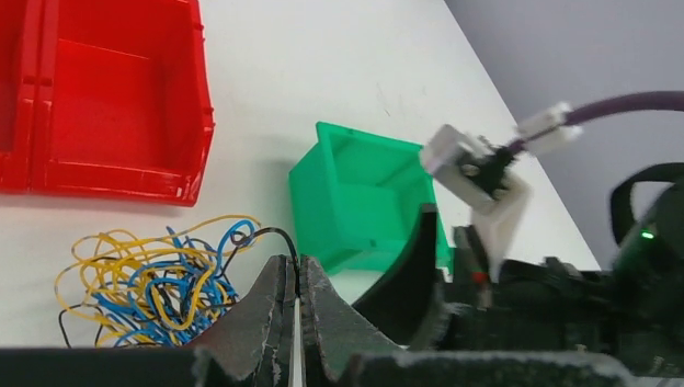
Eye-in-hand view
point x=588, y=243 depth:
78.9 centimetres
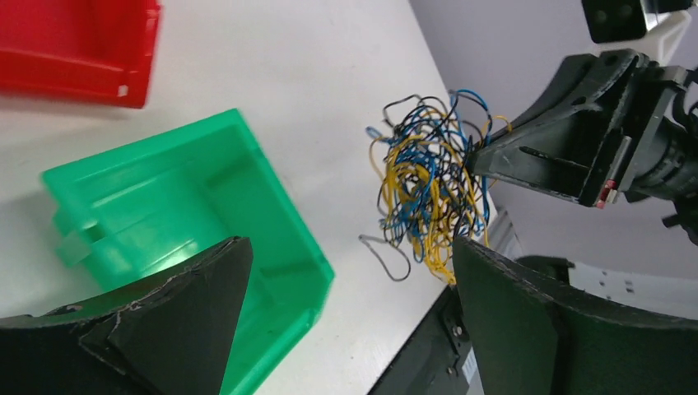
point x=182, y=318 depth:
9.2 centimetres
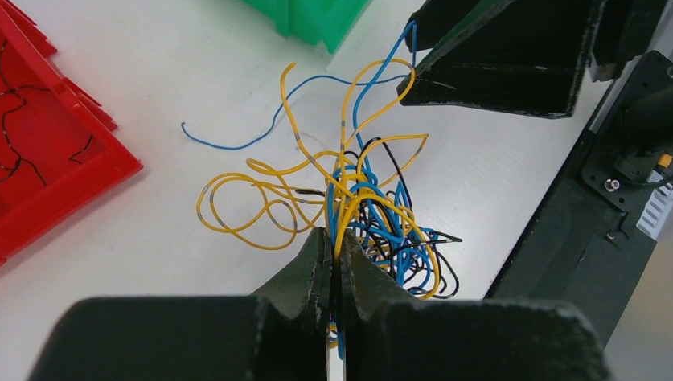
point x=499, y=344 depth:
3.0 centimetres
